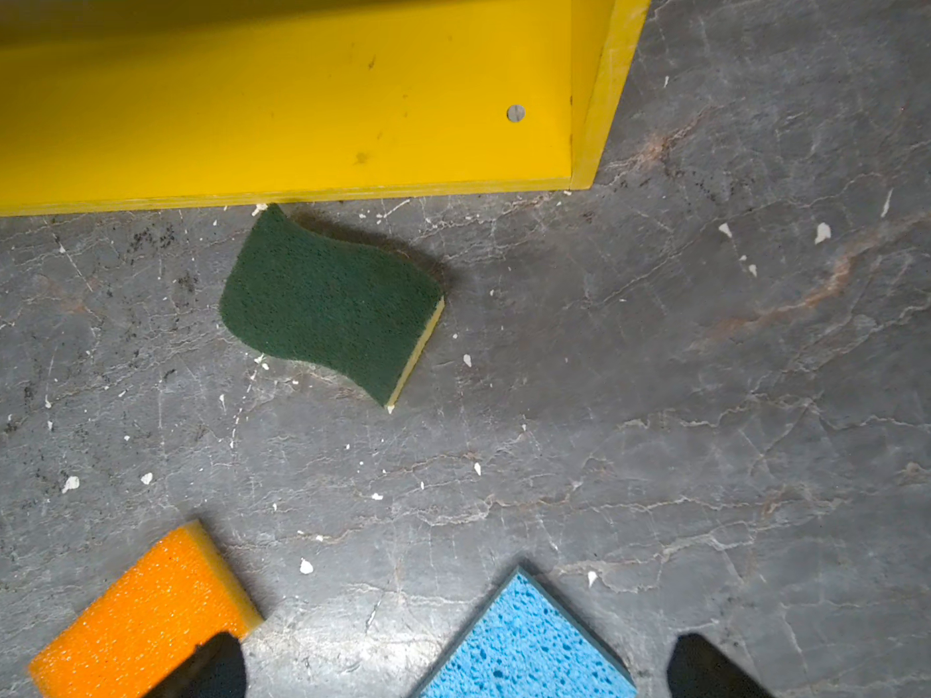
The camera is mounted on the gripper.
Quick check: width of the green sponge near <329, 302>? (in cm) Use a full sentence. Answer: The span of the green sponge near <329, 302> from edge to edge is 7 centimeters.
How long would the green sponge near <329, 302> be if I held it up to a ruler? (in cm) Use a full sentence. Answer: In real life, the green sponge near <329, 302> is about 11 centimeters long.
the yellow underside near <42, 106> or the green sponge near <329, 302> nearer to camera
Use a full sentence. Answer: Of the yellow underside near <42, 106> and the green sponge near <329, 302>, the camera is closer to the green sponge.
